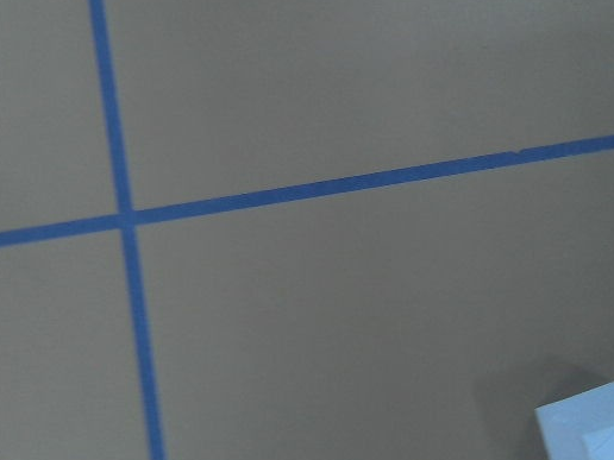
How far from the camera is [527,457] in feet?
1.24

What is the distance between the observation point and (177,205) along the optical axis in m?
0.37

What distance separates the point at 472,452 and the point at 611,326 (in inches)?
5.13

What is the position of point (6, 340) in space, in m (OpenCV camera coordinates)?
(-0.197, 0.072, 0.357)

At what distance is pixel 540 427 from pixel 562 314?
0.08m

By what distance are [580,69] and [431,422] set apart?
26.8cm

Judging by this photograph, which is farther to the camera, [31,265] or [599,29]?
[599,29]

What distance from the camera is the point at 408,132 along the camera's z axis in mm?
383

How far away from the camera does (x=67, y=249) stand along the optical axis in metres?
0.36

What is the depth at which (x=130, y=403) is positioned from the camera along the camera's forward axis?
361 millimetres

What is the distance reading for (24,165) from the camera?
1.190ft

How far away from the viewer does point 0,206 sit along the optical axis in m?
0.36

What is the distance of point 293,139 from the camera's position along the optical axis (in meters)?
0.38

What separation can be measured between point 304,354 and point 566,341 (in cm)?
18.2

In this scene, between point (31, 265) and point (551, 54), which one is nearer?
point (31, 265)

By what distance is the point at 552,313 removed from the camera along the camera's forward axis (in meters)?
0.39

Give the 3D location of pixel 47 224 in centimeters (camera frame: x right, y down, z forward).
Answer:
(-17.2, -0.4, 36.2)

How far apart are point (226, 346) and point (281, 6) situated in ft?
0.77

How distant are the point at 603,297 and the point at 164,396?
308 millimetres

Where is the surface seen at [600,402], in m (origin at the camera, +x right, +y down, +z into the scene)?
(0.190, 0.112, 0.360)
